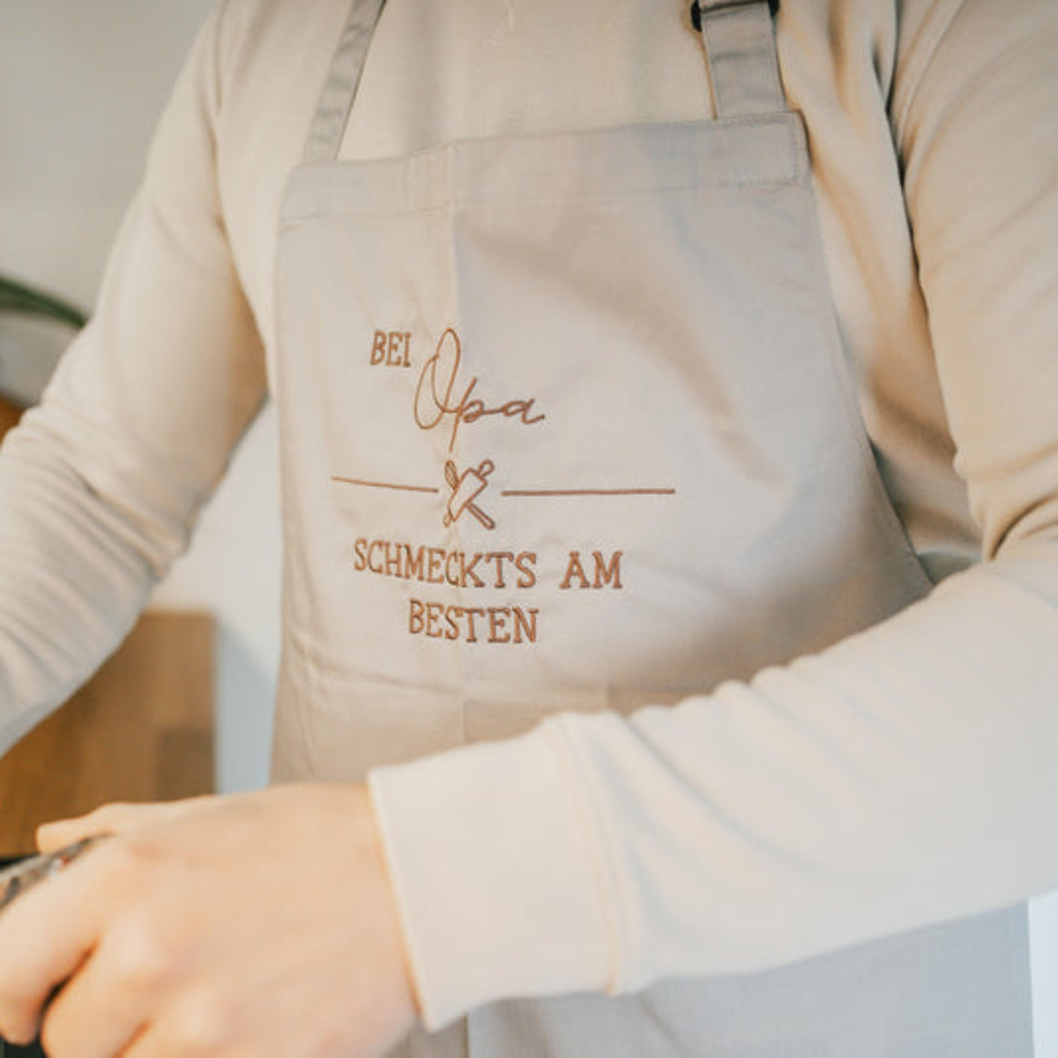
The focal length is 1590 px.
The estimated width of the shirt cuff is 8.3 cm.
